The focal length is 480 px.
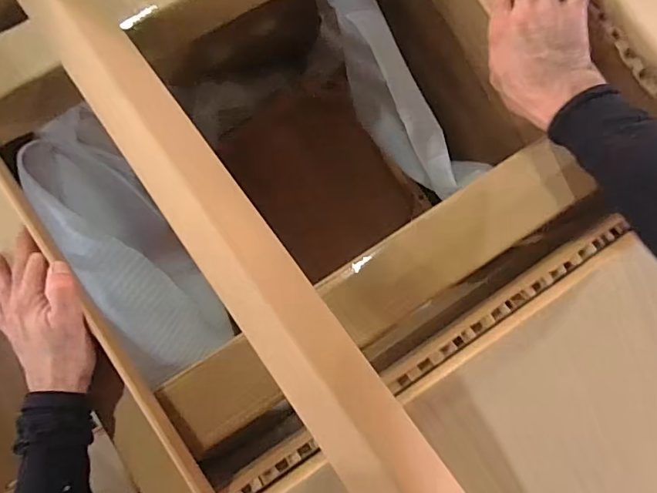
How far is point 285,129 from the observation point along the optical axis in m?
0.933

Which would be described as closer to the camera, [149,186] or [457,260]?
[149,186]

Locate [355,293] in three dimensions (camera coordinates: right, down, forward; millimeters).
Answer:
(27, 47, 480)

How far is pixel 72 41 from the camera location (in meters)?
0.465

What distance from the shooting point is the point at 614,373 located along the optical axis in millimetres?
453

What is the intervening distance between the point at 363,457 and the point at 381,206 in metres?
0.719

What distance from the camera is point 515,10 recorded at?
0.450 meters

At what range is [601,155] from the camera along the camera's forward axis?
395 millimetres

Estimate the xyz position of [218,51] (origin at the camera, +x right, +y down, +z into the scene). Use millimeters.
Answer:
(-184, -326, 807)

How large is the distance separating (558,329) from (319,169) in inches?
25.55

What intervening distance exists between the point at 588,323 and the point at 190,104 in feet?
2.198

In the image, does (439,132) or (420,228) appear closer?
(420,228)

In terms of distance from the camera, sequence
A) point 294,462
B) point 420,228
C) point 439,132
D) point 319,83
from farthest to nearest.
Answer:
point 319,83
point 439,132
point 420,228
point 294,462

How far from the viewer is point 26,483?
1.227 ft

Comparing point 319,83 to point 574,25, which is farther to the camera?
point 319,83

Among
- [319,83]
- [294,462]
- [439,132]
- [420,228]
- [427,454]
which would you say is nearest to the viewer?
[427,454]

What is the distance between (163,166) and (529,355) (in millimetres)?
367

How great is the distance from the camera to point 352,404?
0.381m

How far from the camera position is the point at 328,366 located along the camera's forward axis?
0.387 meters

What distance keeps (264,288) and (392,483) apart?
180 millimetres

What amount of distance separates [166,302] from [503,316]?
37.0 cm

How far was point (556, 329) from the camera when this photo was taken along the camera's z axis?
0.425 metres

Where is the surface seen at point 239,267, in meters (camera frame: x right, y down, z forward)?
(-0.075, 0.018, 0.406)
